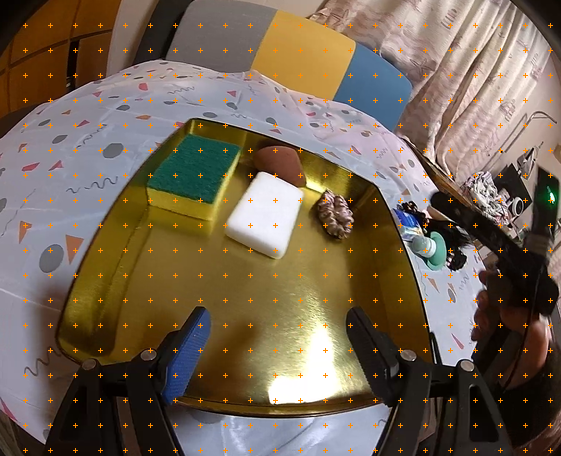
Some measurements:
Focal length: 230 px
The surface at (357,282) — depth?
Approximately 23.9 centimeters.
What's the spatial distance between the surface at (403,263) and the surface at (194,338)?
roughly 22.5 centimeters
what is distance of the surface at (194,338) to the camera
Looks like 8.7 centimeters.
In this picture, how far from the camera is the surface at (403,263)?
Roughly 22.5 centimeters.
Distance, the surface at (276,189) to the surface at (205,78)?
I'd say 48.2 centimeters.
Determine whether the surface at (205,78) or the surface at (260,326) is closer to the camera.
The surface at (260,326) is closer to the camera.
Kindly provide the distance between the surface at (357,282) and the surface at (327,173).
That's roughly 15.3 centimeters.
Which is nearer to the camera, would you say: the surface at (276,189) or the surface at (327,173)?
The surface at (276,189) is closer to the camera.
